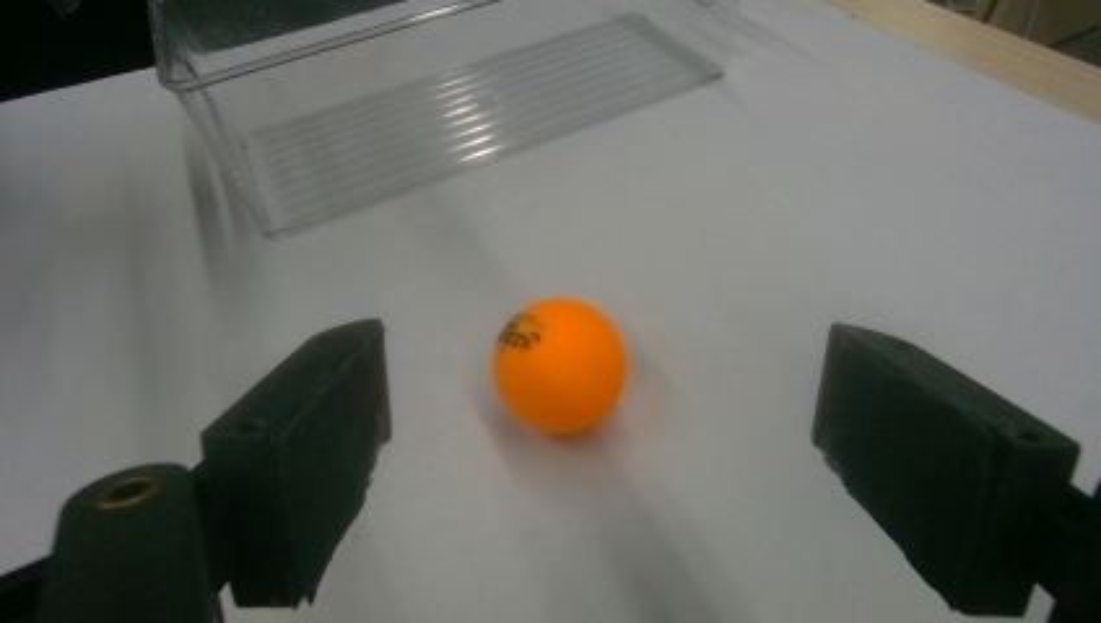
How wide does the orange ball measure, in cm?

About 3.7 centimetres

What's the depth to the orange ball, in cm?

About 15.4 centimetres

